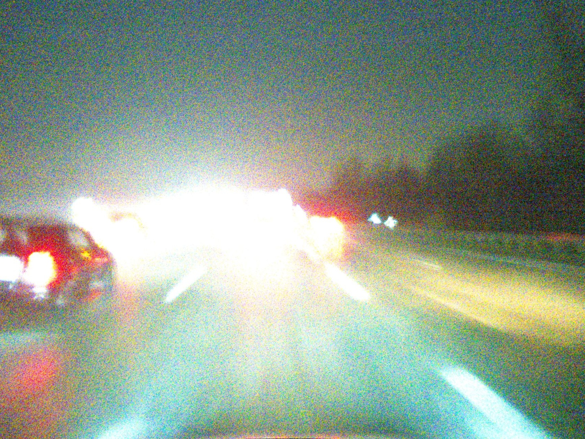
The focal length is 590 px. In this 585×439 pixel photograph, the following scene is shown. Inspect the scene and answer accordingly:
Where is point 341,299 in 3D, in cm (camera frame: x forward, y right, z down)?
(1090, 90, 141)

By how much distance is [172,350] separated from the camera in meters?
6.73

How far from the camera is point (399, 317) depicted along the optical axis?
9117 mm

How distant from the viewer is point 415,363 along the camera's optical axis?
6.31m

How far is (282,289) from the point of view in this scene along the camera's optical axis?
1262cm

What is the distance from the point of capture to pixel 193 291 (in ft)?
39.8

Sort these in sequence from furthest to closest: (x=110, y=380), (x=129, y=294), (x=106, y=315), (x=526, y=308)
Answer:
(x=129, y=294), (x=526, y=308), (x=106, y=315), (x=110, y=380)

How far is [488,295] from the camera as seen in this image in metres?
11.8

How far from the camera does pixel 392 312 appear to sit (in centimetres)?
955

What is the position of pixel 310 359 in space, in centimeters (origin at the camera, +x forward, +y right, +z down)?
(645, 19, 145)

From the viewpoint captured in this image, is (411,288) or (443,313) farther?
(411,288)

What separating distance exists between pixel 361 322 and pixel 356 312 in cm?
89

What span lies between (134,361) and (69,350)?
1.06m

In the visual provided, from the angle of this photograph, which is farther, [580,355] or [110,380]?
[580,355]

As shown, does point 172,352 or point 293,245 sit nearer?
point 172,352

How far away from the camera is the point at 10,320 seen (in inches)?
267

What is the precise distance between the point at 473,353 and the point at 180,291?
6.83 meters

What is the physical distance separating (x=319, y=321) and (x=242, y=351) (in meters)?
2.23

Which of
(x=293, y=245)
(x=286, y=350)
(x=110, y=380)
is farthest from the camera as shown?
(x=293, y=245)

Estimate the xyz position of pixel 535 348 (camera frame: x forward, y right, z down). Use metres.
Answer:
(7.00, 2.86, 1.45)

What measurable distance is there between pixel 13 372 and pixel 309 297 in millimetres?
6255

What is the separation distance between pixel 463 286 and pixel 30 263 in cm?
946

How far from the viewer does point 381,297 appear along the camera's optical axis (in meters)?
11.3
